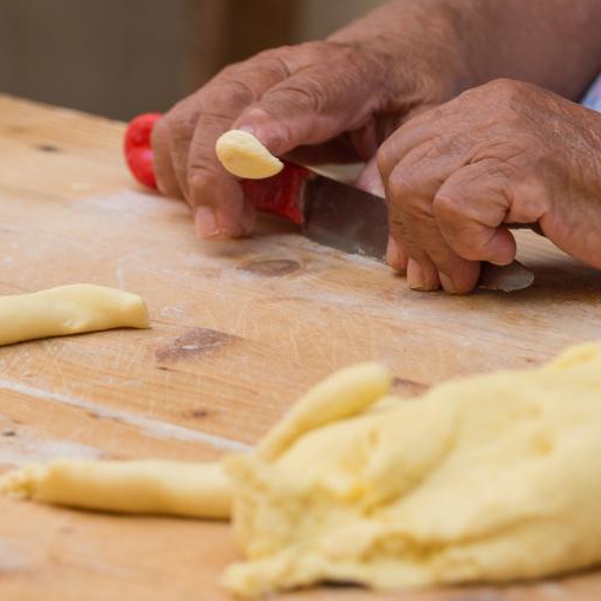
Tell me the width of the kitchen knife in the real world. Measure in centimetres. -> 2.8
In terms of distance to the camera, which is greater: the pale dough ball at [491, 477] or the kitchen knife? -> kitchen knife
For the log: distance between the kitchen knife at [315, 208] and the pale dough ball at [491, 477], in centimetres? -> 30.0
